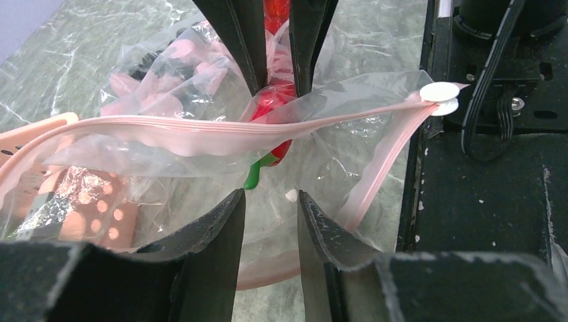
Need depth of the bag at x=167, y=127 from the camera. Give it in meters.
0.105 meters
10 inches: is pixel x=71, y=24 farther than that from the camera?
yes
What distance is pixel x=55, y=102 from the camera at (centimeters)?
38.9 centimeters
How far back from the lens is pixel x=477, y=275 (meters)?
0.032 meters
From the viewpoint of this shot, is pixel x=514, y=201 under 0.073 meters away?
no
